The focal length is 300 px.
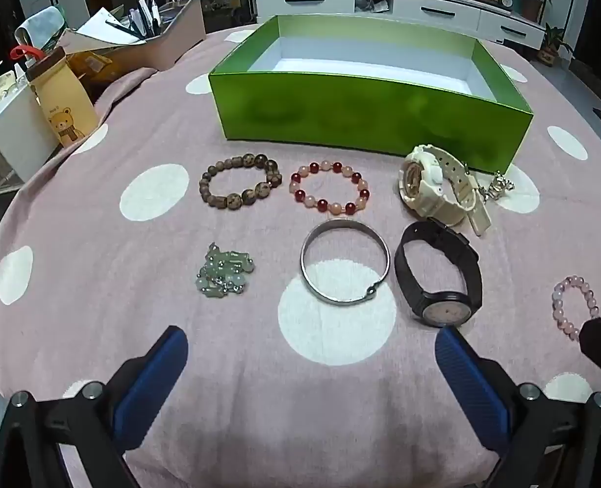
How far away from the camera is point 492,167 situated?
0.749 ft

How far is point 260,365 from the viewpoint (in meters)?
0.164

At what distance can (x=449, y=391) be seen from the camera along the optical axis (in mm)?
145

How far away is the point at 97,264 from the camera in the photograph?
20.7 centimetres

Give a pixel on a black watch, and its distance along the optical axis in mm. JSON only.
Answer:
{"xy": [440, 274], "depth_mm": 187}

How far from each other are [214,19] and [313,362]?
1860 millimetres

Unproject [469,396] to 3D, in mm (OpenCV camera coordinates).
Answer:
(54, 49, 76)

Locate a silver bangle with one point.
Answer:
(344, 262)

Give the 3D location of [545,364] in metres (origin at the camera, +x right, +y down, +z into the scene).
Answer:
(0.166, 0.083, 0.142)

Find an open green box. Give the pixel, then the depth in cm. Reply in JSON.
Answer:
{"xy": [359, 103], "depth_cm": 21.6}

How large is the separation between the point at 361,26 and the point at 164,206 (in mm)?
326

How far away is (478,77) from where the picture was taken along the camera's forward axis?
285 millimetres

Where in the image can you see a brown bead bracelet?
(240,181)

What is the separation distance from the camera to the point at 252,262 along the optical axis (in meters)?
0.197

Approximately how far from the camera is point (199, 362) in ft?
0.542

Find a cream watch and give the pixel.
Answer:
(442, 188)

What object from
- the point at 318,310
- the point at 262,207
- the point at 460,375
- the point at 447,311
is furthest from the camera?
the point at 262,207

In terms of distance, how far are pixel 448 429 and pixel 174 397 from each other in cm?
16.2

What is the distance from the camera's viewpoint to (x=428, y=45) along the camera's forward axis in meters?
0.310

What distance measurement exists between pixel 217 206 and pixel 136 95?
0.304m

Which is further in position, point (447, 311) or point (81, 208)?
point (81, 208)

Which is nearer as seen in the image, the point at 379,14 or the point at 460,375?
the point at 460,375
